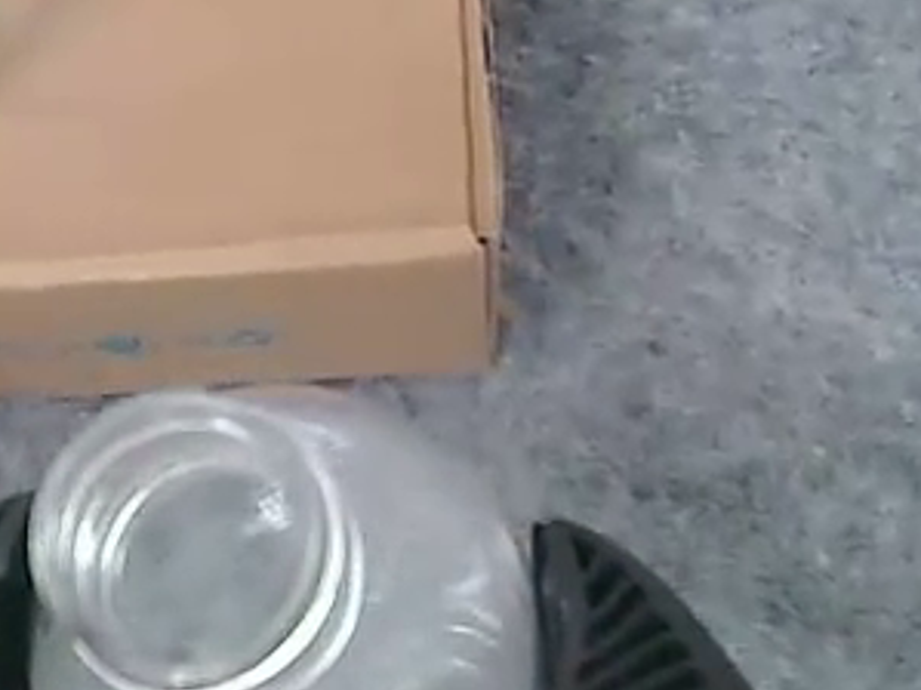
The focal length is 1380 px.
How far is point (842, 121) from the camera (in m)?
0.33
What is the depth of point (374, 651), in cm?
12.1
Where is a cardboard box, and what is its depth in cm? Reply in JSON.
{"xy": [226, 167], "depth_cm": 34.7}
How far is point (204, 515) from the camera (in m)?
0.13
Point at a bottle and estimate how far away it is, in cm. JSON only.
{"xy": [288, 660], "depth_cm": 12.0}
